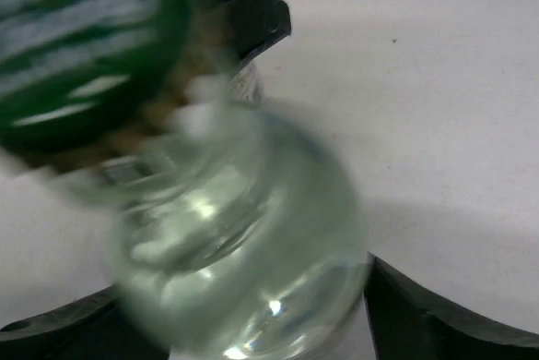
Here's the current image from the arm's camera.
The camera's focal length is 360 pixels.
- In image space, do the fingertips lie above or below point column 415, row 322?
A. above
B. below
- A. above
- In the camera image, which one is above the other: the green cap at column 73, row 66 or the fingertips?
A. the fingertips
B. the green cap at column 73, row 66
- B. the green cap at column 73, row 66
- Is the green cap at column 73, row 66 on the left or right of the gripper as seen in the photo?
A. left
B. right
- A. left
